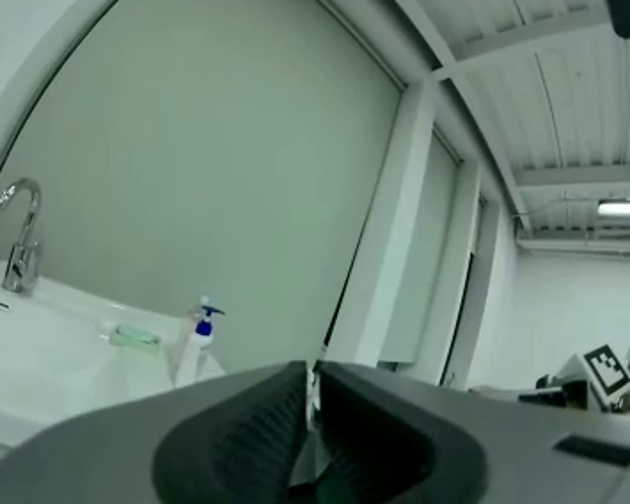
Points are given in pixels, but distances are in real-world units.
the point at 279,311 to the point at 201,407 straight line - 45 inches.
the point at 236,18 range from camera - 35 inches.
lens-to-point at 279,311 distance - 46 inches.
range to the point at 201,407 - 3 inches.
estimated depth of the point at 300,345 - 50 inches.
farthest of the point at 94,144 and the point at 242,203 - The point at 242,203.
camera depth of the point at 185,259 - 36 inches.
